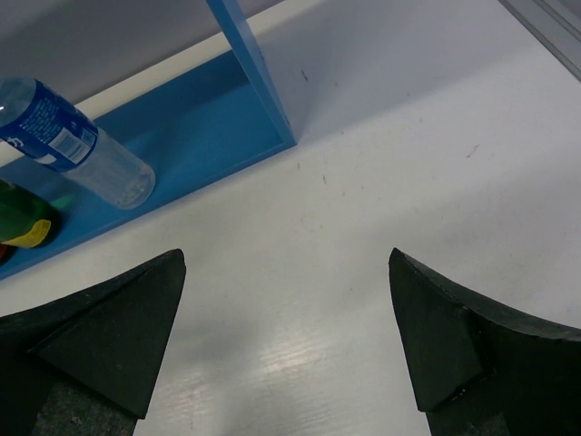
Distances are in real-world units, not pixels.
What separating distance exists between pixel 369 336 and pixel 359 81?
289 millimetres

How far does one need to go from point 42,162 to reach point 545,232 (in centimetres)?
46.0

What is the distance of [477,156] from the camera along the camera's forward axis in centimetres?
34.2

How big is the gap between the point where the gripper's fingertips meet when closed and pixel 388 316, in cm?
19.2

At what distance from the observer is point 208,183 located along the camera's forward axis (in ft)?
1.394

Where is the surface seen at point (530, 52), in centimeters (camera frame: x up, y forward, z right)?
(17.3, 37.2, 24.6)

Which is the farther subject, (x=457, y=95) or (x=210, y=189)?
(x=210, y=189)

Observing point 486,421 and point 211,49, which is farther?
point 211,49

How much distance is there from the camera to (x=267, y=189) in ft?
1.310

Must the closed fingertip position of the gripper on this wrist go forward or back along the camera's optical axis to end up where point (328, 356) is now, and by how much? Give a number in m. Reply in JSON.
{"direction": "forward", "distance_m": 0.160}

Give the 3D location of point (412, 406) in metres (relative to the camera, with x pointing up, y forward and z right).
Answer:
(-0.149, 0.276, 0.090)

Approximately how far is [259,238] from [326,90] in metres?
0.200

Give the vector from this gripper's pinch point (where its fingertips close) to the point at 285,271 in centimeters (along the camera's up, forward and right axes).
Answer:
(-3.6, 20.4, -0.7)

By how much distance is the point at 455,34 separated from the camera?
0.410 meters

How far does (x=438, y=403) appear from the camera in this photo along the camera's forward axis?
96 millimetres

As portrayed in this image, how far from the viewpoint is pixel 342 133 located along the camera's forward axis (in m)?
0.400

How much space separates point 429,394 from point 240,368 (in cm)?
25.9

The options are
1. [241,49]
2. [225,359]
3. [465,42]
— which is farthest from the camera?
[465,42]

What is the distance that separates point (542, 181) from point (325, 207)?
199 mm

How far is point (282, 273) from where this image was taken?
0.353 m

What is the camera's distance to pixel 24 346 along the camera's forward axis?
6.4cm

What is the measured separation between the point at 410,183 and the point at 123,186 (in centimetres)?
31.2

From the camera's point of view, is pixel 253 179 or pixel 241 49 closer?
pixel 241 49

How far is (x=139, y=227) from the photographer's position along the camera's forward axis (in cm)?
43.4

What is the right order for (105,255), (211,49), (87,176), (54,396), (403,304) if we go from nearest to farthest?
(54,396) < (403,304) < (87,176) < (105,255) < (211,49)

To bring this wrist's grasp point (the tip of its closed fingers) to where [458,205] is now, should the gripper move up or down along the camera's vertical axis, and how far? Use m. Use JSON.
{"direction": "up", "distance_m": 0.028}

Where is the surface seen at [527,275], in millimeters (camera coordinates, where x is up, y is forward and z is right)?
(-49, 288, 188)
